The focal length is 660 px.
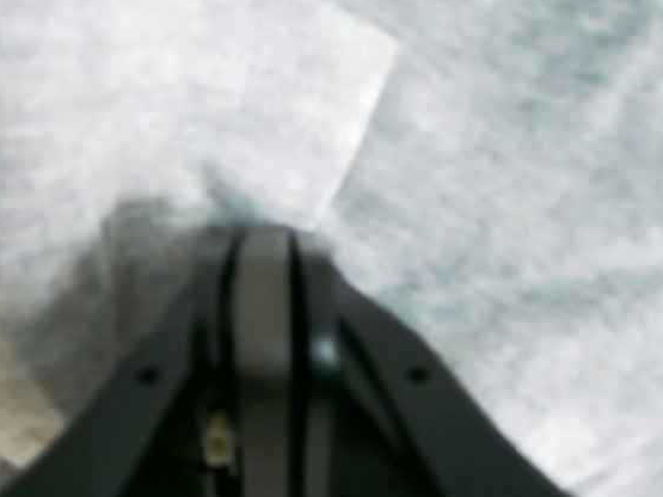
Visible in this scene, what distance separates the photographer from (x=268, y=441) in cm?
8.7

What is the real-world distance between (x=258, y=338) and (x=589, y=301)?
6.6 centimetres

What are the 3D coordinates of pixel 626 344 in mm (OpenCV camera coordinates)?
(52, 18, 120)

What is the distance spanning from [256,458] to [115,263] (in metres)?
0.043

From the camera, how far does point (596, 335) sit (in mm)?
120

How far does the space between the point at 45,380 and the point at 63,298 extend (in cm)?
1.4

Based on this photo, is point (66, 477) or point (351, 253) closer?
point (66, 477)

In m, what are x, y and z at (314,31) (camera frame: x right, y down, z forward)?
(-0.003, -0.038, 0.119)

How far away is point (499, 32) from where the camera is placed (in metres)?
0.123

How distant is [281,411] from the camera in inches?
3.39

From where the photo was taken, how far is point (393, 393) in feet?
0.262

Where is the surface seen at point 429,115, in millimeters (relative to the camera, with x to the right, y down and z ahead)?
(17, -24, 124)

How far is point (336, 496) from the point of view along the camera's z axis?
3.59 inches

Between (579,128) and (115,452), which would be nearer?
(115,452)

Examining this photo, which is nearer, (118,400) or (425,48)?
(118,400)

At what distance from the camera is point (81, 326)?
0.106 metres

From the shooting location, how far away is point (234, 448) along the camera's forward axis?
0.295 feet

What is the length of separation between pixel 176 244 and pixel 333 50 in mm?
44

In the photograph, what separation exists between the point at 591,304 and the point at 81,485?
0.094 m

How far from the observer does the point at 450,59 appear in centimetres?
12.4

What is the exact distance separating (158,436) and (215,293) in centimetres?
2.8
